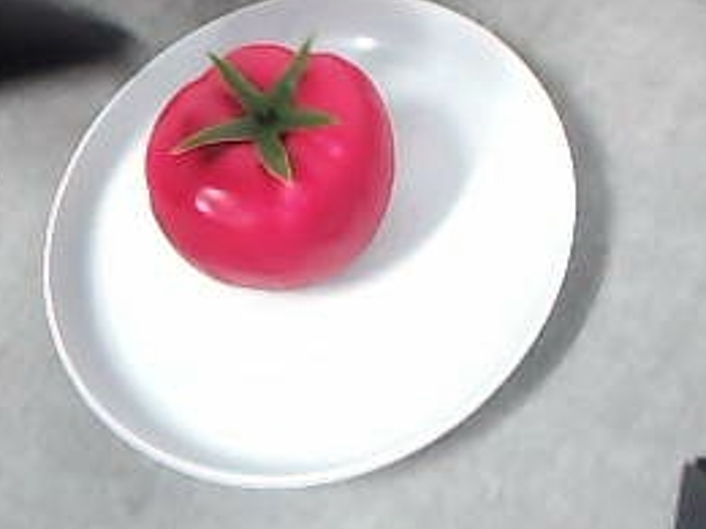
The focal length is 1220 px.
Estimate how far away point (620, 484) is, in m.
0.360
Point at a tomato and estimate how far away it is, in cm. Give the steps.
Location: (270, 150)
Endpoints: (147, 165), (392, 165)
Size in the image = 392 - 147 = 245 px
Real size ≈ 7.7 cm
Depth = focal length * real size / size in the image = 1220 * 7.7 / 245 = 38.3 cm
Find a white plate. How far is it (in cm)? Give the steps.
Location: (237, 386)
Endpoints: (75, 379), (548, 95)
Size in the image = sqrt((548 - 75)^2 + (379 - 95)^2) = 552 px
Real size ≈ 18.6 cm
Depth = focal length * real size / size in the image = 1220 * 18.6 / 552 = 41.1 cm
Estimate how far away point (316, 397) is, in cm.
39.8
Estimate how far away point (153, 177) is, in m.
0.388
